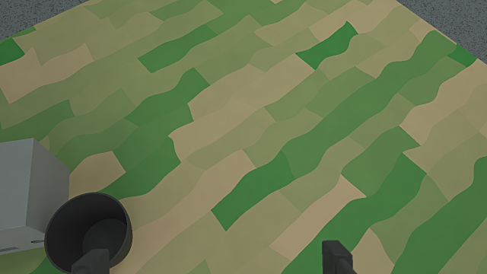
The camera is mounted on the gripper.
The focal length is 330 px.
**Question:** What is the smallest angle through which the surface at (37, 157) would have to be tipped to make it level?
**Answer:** 90 degrees.

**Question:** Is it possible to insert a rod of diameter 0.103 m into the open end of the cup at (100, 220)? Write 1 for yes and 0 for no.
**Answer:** 0

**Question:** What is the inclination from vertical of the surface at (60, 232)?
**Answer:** 10 degrees.

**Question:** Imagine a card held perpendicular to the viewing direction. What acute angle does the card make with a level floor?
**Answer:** 27 degrees.

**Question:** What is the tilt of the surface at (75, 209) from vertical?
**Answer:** 9 degrees.

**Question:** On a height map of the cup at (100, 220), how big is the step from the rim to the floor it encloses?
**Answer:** 0.047 m.

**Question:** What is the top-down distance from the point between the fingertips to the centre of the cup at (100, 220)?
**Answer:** 0.112 m.

